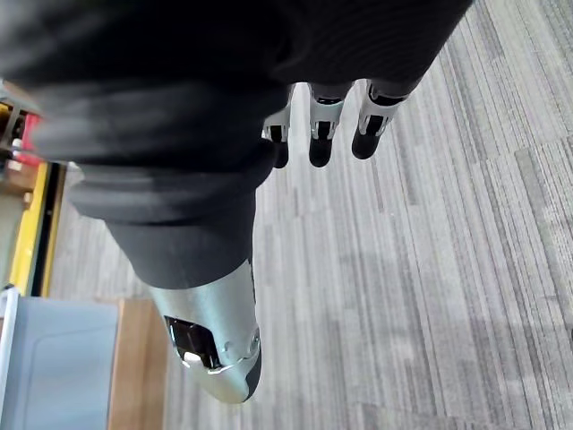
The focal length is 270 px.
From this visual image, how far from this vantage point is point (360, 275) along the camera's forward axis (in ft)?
2.140

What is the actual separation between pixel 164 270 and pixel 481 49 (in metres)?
0.781

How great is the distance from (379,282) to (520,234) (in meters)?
0.269

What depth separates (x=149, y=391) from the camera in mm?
1027

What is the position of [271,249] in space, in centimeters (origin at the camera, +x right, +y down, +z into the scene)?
(-2.4, 8.0, 84.3)

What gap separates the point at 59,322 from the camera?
87.6cm

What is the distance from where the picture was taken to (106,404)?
93.3cm

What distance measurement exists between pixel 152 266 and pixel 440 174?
65.1 cm

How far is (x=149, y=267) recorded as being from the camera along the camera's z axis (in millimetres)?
63

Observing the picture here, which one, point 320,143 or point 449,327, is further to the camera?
point 449,327

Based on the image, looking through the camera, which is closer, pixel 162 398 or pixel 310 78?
pixel 310 78

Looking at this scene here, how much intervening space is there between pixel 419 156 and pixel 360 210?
0.177 m

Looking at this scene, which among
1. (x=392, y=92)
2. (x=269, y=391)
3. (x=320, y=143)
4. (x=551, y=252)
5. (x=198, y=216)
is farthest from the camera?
(x=269, y=391)

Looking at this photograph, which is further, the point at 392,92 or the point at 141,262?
the point at 392,92

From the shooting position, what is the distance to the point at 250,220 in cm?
6.6

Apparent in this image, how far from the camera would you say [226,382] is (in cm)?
9.2

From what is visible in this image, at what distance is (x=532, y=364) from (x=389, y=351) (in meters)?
0.233

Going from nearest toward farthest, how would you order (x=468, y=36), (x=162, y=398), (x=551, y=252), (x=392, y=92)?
(x=392, y=92), (x=551, y=252), (x=468, y=36), (x=162, y=398)

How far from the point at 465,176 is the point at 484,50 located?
0.275 meters

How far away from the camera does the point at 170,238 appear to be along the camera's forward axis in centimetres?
5.8

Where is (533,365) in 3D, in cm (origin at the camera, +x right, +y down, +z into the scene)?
(41.6, 23.3, 44.1)

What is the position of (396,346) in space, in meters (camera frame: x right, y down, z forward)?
(0.246, 0.259, 0.576)

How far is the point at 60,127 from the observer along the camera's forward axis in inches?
1.82
